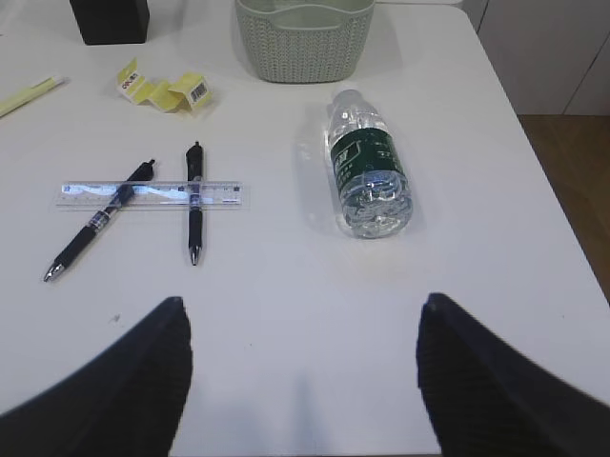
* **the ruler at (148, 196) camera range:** 430 mm.
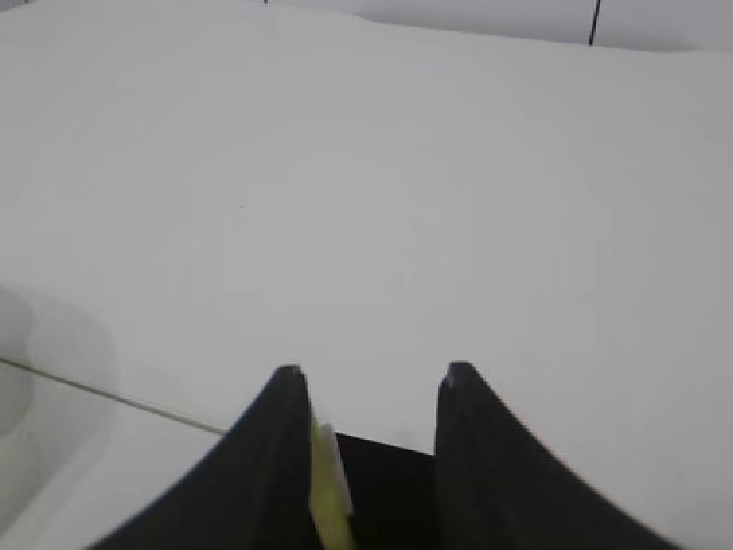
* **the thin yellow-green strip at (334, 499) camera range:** 170 mm.
